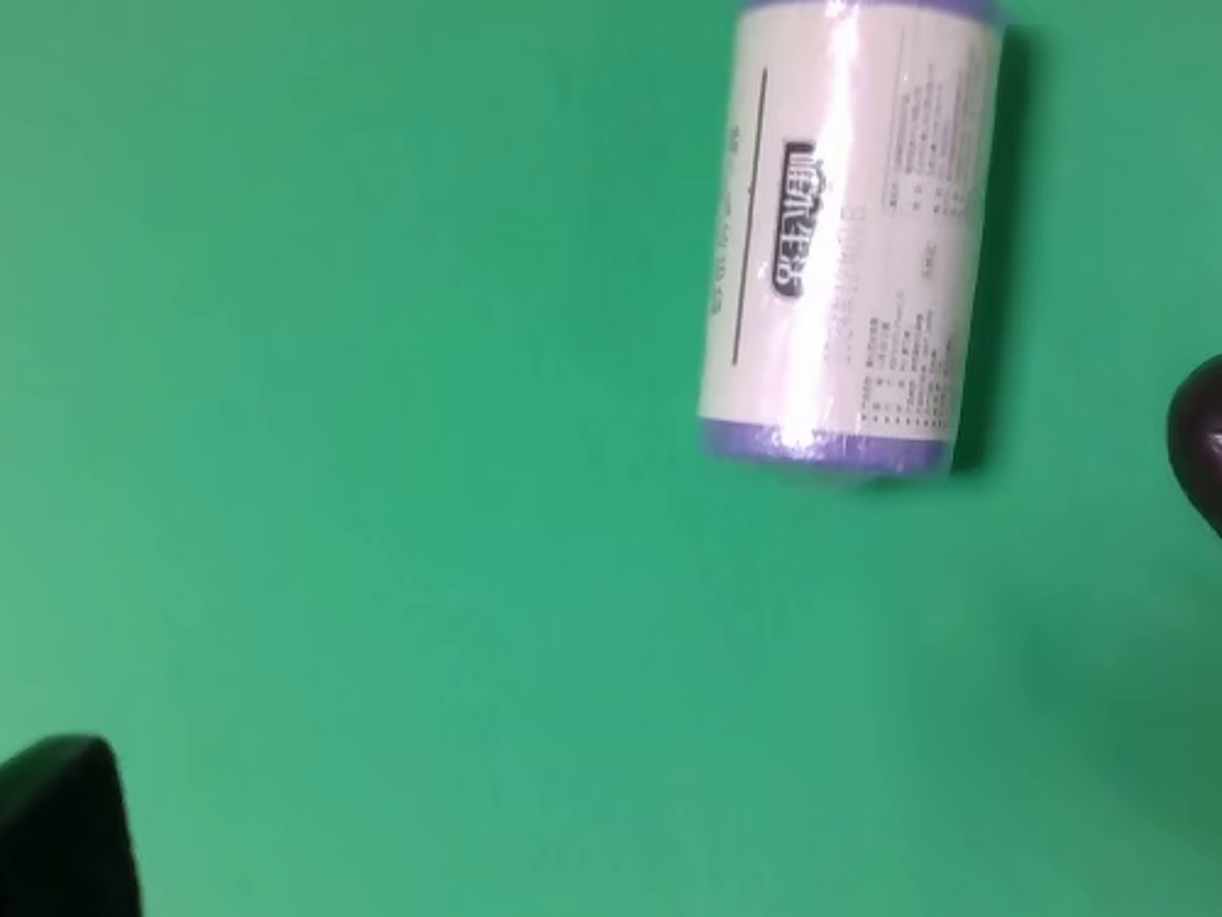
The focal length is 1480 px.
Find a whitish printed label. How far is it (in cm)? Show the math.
Location: (851, 209)
Edge pixels: (827, 431), (871, 6)
Size in the image = √((871 − 827)² + (431 − 6)²) = 427 px
Physical size ≈ 9.4 cm
Distance from the camera = focal length × physical size / size in the image = 1480 × 9.4 / 427 = 32.6 cm
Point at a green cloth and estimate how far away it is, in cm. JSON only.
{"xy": [531, 722], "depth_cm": 40.7}
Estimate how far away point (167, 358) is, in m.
0.406
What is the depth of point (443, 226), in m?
0.400
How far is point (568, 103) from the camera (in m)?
0.396
